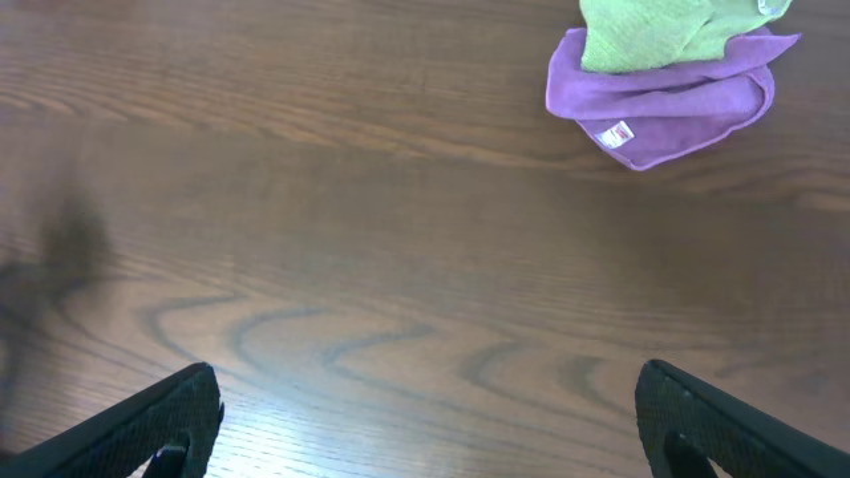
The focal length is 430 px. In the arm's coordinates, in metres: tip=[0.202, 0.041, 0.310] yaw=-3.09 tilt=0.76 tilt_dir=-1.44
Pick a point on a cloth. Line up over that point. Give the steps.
Cloth: at (654, 113)
Where the gripper would land: (449, 385)
Offset right in the picture ≈ 0.212 m
Offset up in the picture ≈ 0.259 m
Picture right, in the arm's axes = (cos(yaw), sin(yaw)) = (cos(-3.09), sin(-3.09)) = (-0.999, -0.052)
Picture up, in the arm's axes = (-sin(yaw), cos(yaw)) = (0.052, -0.999)
Move = offset right · picture right + offset up · picture up = 0.212 · (-0.999, -0.052) + 0.259 · (0.052, -0.999) = (-0.198, -0.270) m
Goal = tip + move = (0.202, 0.041) + (-0.198, -0.270) = (0.004, -0.229) m
Length of the move = √((-0.198)² + (-0.270)²) = 0.335 m
Already lined up (within 0.02 m)? 0.335 ≥ 0.02, so no
